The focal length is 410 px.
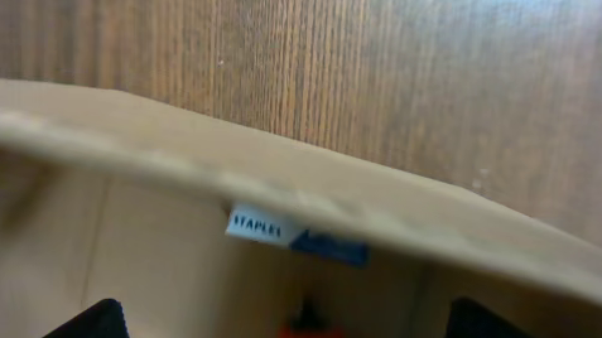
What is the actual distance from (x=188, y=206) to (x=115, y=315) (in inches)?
2.83

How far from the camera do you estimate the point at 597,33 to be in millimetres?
153

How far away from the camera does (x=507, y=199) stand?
162 millimetres

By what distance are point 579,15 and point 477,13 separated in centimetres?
3.8

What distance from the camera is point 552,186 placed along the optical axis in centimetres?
16.2

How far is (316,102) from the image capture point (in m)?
0.154

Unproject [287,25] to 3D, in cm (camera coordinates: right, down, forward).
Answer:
(-0.5, -5.2, 15.0)

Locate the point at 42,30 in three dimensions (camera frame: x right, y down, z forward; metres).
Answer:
(-0.095, -0.051, 0.147)

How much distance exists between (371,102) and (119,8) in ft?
0.323

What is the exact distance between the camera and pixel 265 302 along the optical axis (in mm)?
165

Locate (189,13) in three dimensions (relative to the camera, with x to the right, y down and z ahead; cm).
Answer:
(-4.0, -5.6, 14.8)

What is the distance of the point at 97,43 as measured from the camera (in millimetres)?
149

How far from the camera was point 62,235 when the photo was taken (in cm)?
15.9

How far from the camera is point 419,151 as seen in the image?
0.519ft

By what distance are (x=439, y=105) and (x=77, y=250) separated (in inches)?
6.00

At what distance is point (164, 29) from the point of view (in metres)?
0.149

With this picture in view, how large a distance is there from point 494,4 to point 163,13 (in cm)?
12.0

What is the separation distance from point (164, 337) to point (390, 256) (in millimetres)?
99
